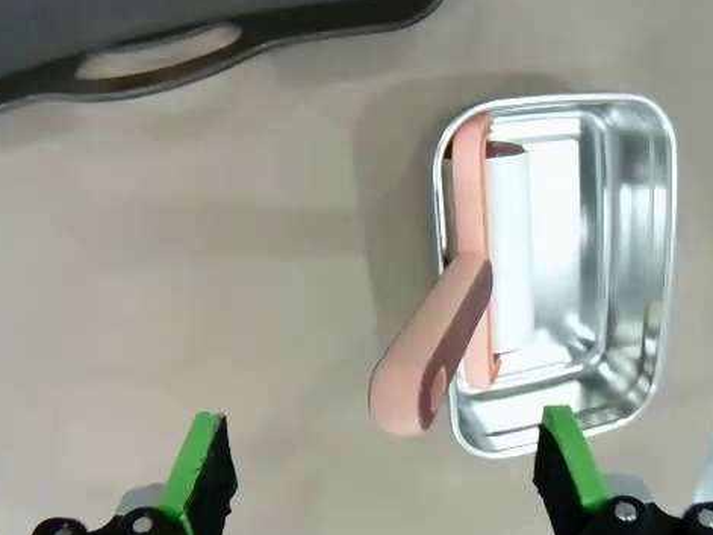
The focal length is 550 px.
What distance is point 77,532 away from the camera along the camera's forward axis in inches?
3.37

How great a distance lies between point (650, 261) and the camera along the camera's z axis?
272 mm

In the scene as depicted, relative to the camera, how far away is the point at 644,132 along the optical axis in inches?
9.94

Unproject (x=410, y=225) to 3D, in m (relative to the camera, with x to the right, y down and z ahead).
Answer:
(0.029, -0.023, 0.295)

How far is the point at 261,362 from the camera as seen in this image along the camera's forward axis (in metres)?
0.308

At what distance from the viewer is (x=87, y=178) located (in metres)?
0.265

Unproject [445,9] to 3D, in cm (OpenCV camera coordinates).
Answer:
(4.5, -13.3, 26.1)

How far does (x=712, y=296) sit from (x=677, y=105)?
14.2cm

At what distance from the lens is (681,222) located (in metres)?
0.315

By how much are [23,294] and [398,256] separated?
21.8 cm

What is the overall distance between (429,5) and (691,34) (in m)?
0.182

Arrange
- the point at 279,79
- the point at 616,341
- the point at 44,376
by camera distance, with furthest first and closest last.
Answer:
the point at 616,341 > the point at 44,376 > the point at 279,79

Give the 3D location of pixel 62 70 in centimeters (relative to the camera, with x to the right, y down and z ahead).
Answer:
(-14.9, -9.9, 23.8)

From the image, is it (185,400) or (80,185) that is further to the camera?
(185,400)

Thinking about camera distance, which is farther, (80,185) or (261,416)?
(261,416)

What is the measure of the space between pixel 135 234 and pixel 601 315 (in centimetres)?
28.0

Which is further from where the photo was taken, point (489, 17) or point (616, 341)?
point (616, 341)

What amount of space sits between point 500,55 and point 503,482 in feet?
0.925

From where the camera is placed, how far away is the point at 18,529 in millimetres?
325

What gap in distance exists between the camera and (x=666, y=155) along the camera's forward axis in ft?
0.791

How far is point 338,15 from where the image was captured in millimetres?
242

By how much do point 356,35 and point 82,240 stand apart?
181 millimetres

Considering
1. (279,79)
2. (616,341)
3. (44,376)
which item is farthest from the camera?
(616,341)
